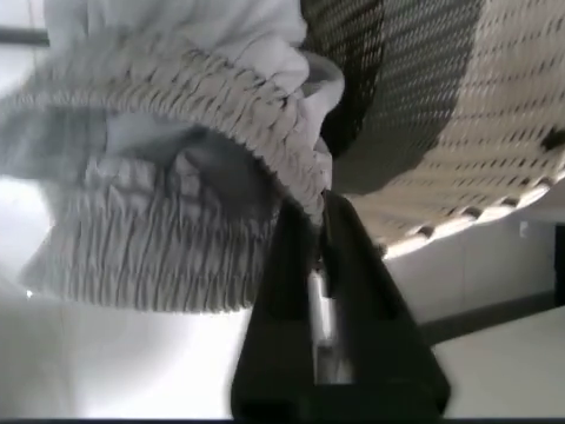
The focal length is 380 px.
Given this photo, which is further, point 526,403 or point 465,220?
point 526,403

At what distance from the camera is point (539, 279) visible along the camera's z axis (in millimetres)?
1013

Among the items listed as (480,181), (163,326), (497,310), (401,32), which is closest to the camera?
(480,181)

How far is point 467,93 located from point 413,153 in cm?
8.1

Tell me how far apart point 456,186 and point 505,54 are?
170mm

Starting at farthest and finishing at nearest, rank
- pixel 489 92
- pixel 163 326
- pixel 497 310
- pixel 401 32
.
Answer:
pixel 497 310, pixel 163 326, pixel 401 32, pixel 489 92

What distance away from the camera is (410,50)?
484mm

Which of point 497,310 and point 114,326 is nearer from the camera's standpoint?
point 114,326

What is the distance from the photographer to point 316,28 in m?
0.622

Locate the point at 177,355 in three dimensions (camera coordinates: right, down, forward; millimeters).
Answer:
(-166, 225, 599)

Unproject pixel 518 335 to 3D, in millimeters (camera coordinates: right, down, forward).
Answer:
(467, 244, 749)

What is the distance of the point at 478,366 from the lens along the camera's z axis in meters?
0.631

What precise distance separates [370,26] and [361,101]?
115 millimetres

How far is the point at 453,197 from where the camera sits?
263 mm

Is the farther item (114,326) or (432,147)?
(114,326)

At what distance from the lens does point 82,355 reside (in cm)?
53.9

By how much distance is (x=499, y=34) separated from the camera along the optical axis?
14.64 inches

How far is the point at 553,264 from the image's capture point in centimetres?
103.3

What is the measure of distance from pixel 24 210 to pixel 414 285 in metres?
0.715

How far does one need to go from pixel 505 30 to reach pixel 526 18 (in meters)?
0.020

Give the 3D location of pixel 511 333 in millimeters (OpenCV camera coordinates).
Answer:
(457, 243, 756)

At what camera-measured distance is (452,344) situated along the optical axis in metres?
0.718

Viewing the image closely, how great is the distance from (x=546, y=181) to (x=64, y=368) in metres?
0.604
